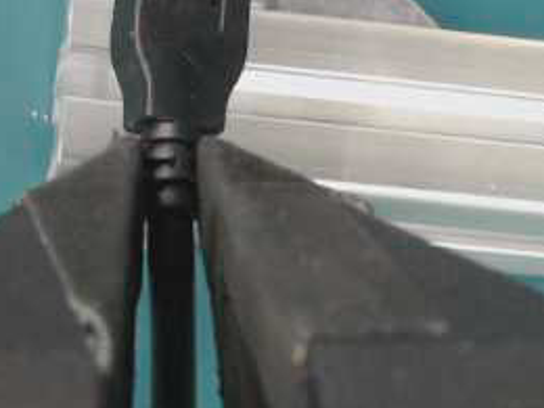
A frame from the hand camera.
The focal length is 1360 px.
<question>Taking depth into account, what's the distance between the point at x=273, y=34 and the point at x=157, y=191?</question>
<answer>They're about 61 mm apart.</answer>
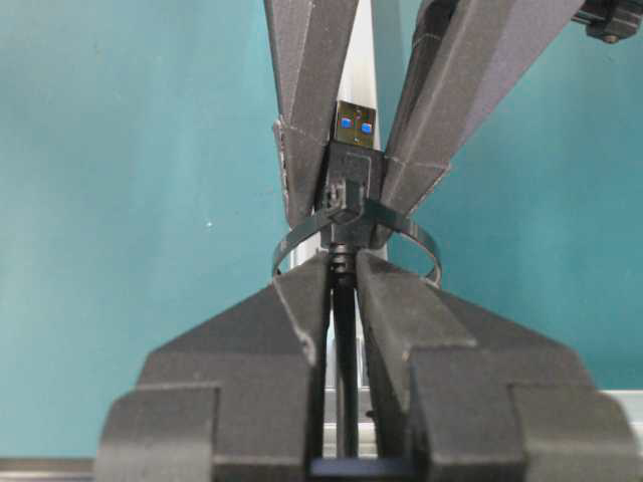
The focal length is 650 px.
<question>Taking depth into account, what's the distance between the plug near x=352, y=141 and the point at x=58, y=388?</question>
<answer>They're about 131 mm apart.</answer>
